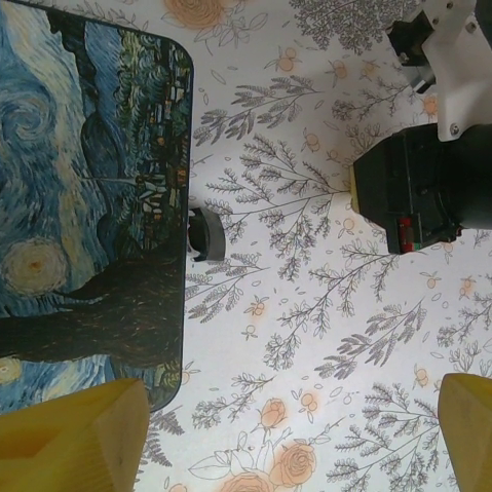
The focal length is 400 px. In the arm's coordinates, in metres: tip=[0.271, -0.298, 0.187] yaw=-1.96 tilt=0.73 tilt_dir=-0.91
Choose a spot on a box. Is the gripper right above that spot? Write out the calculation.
Box: pixel (68, 205)
Going straight down, the gripper lands at: (181, 346)
Offset right in the picture: about -0.060 m
Offset up in the picture: about 0.064 m
Picture right, in the arm's axes = (cos(yaw), sin(yaw)) = (cos(-1.96), sin(-1.96)) = (-0.379, -0.925)
Picture up, in the arm's axes = (-sin(yaw), cos(yaw)) = (0.925, -0.379)
Move = offset right * picture right + offset up * picture up = -0.060 * (-0.379, -0.925) + 0.064 * (0.925, -0.379) = (0.082, 0.031) m
New position = tip + move = (0.271, -0.298) + (0.082, 0.031) = (0.353, -0.267) m
Distance to move = sqrt(0.082^2 + 0.031^2) = 0.088 m
Lined up (within 0.02 m)? 0.088 >= 0.02, so no
